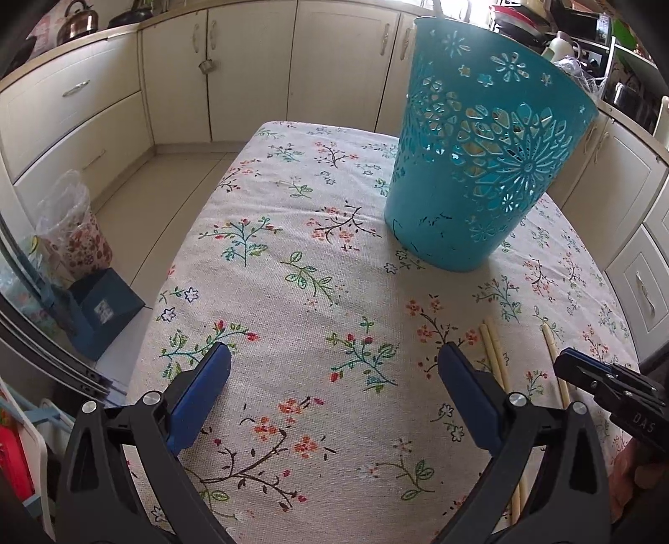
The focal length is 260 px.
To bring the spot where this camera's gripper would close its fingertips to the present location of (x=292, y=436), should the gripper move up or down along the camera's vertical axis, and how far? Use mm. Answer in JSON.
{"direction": "down", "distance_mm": 40}

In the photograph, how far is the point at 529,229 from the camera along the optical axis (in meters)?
0.247

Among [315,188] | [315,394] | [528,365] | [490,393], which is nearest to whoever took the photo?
[490,393]

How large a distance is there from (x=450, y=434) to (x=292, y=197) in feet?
0.663

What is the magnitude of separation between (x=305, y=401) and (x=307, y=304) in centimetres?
5.6

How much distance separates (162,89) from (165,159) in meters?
0.380

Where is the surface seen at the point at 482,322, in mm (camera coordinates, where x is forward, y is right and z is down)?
(155, 105, 35)

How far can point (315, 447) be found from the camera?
0.097 metres

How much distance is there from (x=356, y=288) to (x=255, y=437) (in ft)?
0.341

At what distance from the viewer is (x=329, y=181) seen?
0.229m

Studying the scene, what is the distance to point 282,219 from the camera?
7.37 inches

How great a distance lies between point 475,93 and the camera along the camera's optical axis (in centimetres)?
8.8

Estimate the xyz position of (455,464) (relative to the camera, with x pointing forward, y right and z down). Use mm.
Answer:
(94, 64, 100)

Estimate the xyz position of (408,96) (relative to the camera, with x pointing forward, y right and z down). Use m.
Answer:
(0.135, 0.050, -0.115)

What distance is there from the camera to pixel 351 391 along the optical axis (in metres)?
0.118

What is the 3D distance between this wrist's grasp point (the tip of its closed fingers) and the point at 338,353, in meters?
0.009

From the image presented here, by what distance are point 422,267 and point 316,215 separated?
0.089m

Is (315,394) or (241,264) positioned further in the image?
(241,264)

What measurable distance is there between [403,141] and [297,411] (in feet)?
0.568

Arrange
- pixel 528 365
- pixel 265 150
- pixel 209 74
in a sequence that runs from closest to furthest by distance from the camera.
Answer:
pixel 528 365 → pixel 265 150 → pixel 209 74

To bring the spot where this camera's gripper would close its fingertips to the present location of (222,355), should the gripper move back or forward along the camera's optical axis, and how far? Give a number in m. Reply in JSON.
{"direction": "back", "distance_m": 0.025}

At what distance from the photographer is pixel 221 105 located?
870mm

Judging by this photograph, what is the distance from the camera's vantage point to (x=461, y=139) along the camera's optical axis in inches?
4.33

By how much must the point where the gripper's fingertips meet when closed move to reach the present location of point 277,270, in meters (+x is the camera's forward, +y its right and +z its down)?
(0.028, -0.034, -0.036)

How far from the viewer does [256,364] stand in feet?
0.390

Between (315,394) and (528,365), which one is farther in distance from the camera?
(528,365)

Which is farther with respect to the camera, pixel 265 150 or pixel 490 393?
pixel 265 150
